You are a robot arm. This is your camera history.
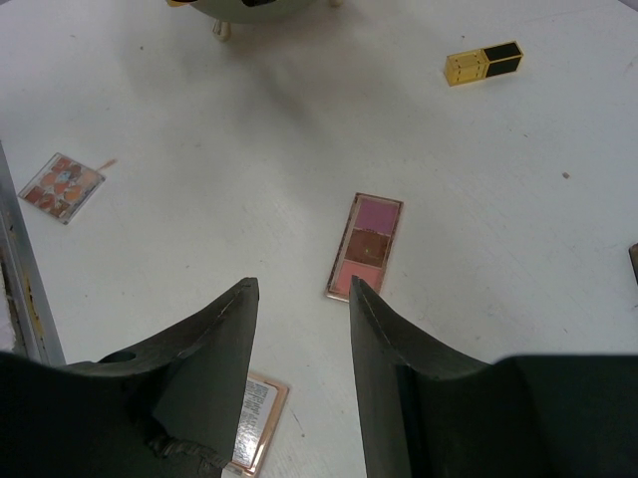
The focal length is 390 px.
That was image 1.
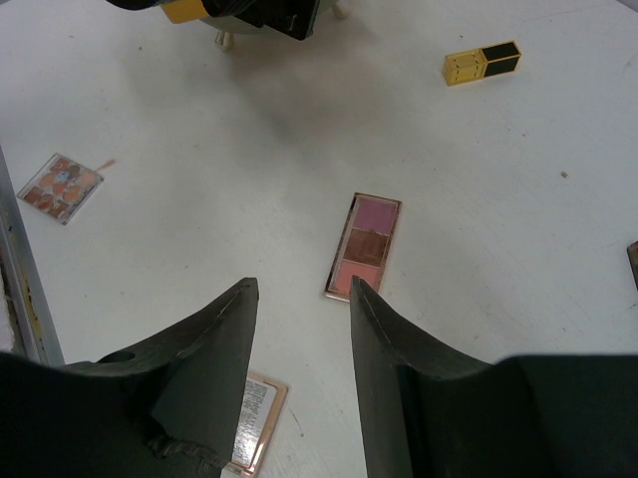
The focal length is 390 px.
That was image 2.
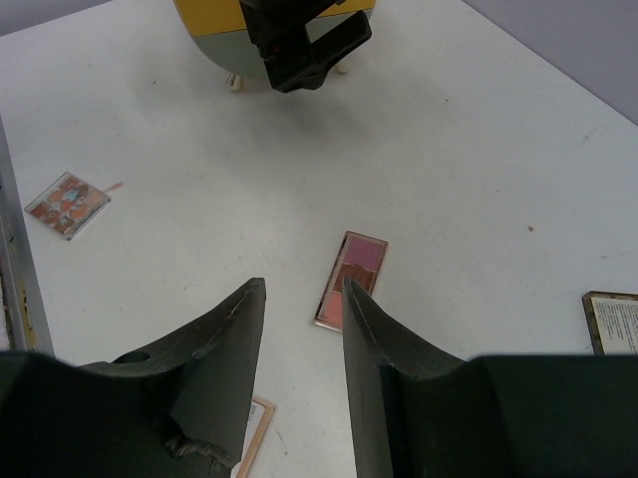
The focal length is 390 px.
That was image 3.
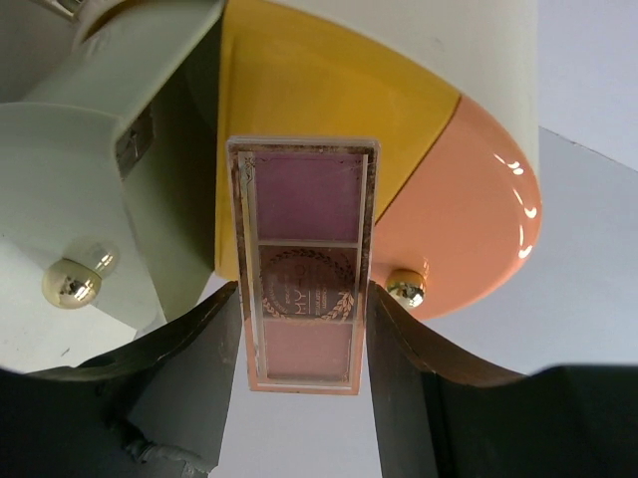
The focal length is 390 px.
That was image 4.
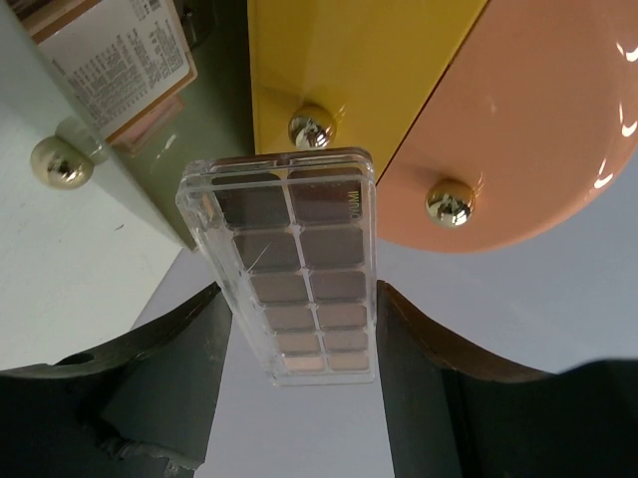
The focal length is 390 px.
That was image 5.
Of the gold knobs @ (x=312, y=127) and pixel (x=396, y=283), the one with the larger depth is pixel (x=396, y=283).
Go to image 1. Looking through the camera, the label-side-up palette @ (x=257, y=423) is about 29.9 cm away.
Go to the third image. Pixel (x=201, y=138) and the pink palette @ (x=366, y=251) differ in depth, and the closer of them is the pink palette @ (x=366, y=251).
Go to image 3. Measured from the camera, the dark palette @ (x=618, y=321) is 35.0 cm away.
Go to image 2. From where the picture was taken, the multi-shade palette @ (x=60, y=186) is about 42.8 cm away.
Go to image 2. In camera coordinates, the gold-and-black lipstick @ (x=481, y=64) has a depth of 40.4 cm.
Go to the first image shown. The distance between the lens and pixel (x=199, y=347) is 8.2 cm.
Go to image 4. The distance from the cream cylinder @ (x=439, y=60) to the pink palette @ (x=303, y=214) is 6.5 cm.
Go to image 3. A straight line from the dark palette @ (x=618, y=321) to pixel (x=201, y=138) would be 49.2 cm long.
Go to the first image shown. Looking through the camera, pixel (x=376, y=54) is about 45.7 cm away.
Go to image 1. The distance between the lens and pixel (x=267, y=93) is 45.3 cm.
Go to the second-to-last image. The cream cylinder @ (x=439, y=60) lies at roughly 12.2 cm from the camera.
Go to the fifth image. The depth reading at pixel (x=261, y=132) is 23.3 cm.
